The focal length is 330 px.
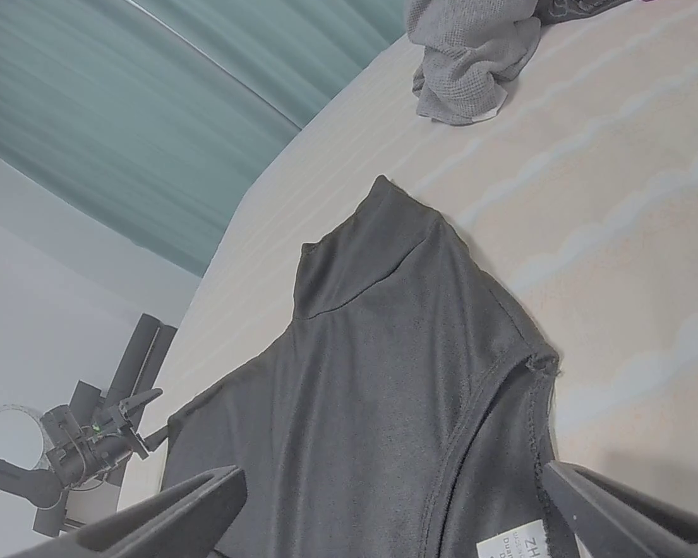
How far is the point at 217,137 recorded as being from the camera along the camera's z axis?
5.328ft

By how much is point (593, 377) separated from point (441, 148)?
265 millimetres

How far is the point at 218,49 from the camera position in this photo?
50.13 inches

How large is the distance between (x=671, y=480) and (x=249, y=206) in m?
1.20

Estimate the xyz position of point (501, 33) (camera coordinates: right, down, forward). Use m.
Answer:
(0.152, -0.264, 0.279)

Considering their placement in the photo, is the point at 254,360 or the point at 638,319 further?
the point at 254,360

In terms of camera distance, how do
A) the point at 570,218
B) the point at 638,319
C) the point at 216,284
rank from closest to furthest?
the point at 638,319
the point at 570,218
the point at 216,284

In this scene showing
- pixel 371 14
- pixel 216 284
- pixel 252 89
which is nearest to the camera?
pixel 216 284

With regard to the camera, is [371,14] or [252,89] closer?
[371,14]

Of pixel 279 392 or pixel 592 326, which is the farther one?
pixel 279 392

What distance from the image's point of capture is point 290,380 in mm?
288

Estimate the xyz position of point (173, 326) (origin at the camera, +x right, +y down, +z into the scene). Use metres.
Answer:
(-1.325, 0.331, 2.316)

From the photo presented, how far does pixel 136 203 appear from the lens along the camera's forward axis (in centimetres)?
200.8

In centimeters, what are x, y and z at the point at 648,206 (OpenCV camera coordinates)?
(14.7, -4.0, 12.3)

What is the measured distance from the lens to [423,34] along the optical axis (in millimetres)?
299

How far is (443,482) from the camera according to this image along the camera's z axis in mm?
130

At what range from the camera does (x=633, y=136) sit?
146 mm

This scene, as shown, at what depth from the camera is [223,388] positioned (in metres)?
0.41

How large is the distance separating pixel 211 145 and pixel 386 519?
189.6cm

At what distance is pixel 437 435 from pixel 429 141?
300 millimetres

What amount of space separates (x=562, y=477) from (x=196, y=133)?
1.95 metres

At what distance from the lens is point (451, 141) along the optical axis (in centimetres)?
30.4

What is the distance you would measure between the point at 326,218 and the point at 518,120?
270 mm
